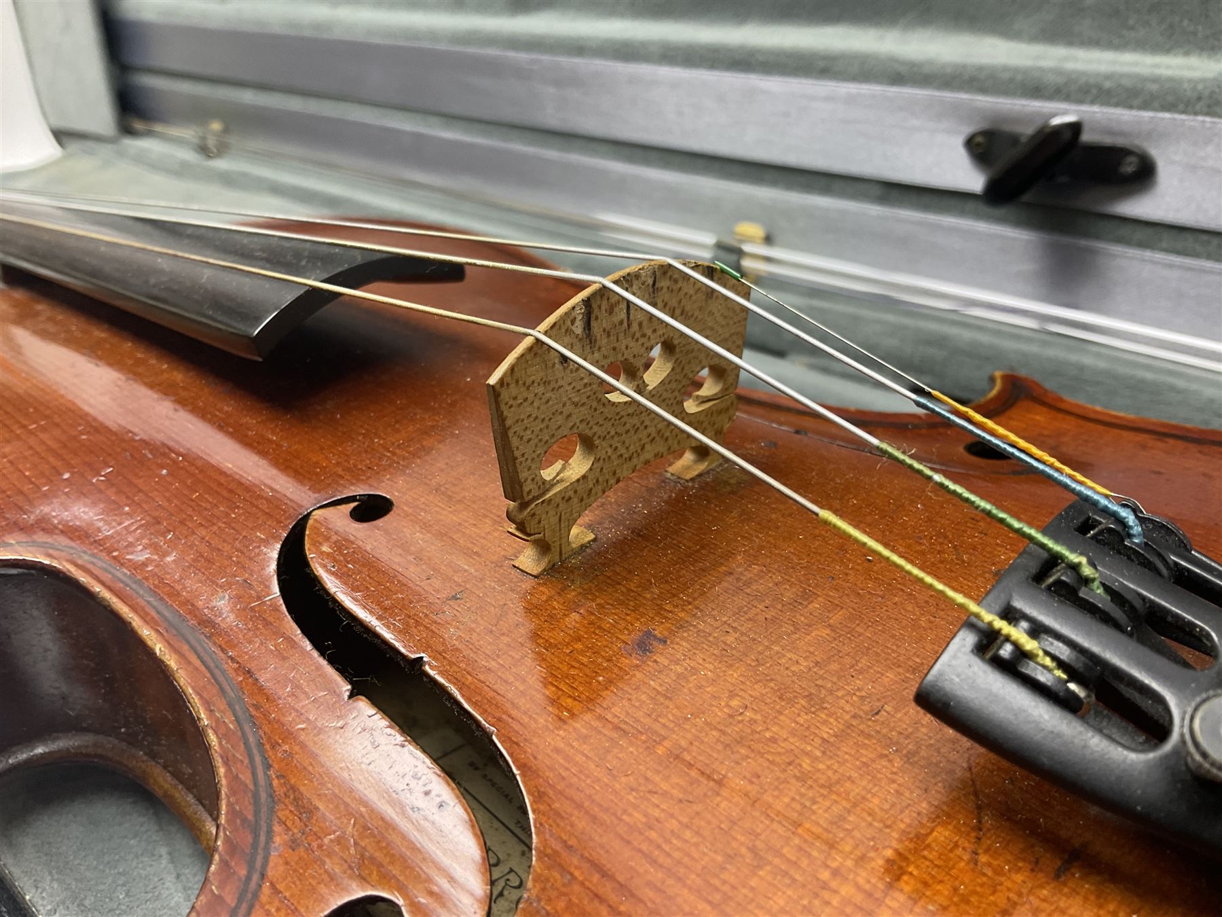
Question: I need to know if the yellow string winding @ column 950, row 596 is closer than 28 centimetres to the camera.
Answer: yes

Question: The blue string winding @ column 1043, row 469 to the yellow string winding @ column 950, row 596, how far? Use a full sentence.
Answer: The real-world distance between the blue string winding @ column 1043, row 469 and the yellow string winding @ column 950, row 596 is approximately 2.3 centimetres.

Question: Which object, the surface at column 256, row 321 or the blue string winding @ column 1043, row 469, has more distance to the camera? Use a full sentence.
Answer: As for the surface at column 256, row 321 and the blue string winding @ column 1043, row 469, the farther away is the surface at column 256, row 321.

